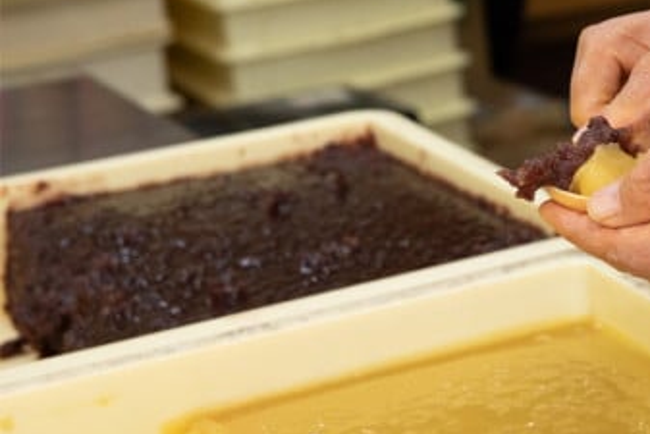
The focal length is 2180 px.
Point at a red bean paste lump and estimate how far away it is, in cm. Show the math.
Location: (566, 159)
Opposite edges: (514, 186), (625, 130)
Span in pixels = √((625 − 514)² + (186 − 130)²) = 124 px
Actual span ≈ 6.1 cm
Depth = focal length × actual span / span in pixels = 2180 × 6.1 / 124 = 107.2 cm
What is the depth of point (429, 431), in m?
1.109
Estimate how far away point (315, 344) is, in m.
1.172
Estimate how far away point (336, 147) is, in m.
1.508
